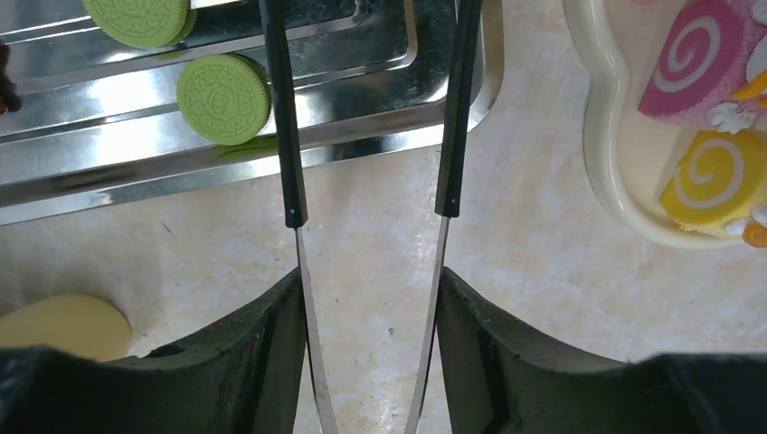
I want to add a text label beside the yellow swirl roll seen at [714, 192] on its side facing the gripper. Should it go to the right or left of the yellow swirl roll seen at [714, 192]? Left.
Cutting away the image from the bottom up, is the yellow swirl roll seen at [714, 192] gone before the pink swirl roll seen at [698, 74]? Yes.
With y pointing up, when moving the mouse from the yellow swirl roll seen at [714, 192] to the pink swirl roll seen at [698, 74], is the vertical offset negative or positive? Positive.
